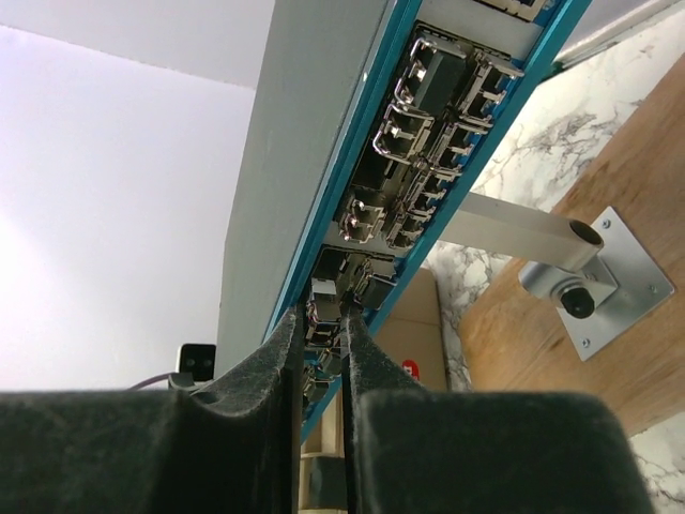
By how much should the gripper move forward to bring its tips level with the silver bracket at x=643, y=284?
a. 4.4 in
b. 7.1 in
a
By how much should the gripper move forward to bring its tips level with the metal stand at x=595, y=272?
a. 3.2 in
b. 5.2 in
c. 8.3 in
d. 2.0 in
b
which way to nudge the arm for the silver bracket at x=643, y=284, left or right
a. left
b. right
b
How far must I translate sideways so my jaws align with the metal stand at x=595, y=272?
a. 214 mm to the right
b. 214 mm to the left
a
